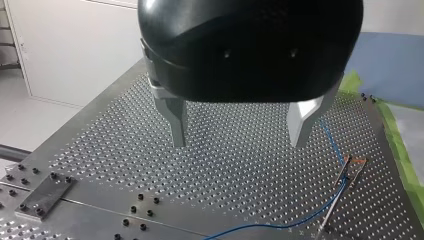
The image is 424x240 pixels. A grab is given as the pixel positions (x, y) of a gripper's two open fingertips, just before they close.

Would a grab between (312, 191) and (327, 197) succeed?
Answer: No

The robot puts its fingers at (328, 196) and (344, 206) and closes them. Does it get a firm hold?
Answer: Yes

